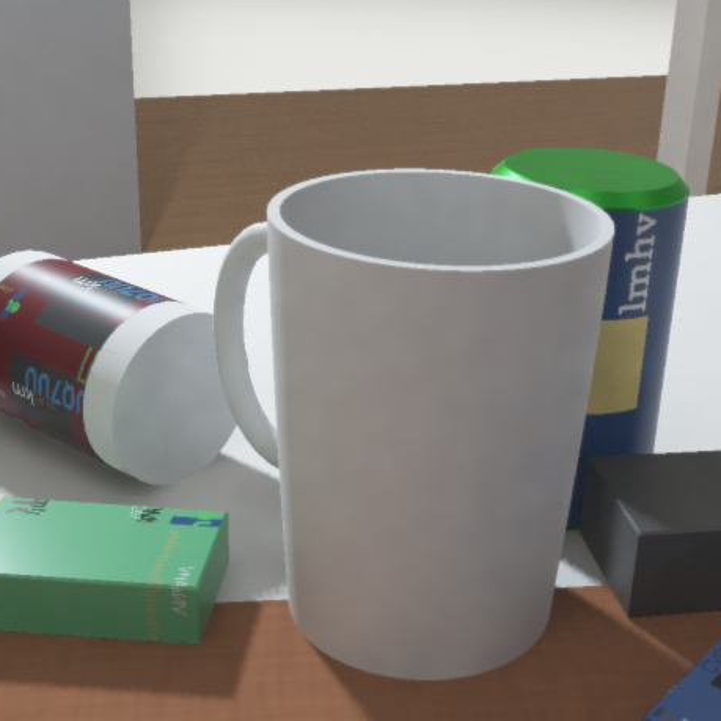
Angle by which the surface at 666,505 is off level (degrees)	0 degrees
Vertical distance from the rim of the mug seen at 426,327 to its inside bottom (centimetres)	12.1 centimeters
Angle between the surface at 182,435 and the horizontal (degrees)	90 degrees
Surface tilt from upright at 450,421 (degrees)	3 degrees
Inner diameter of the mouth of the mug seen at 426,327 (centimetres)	8.8 centimeters
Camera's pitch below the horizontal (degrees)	24 degrees
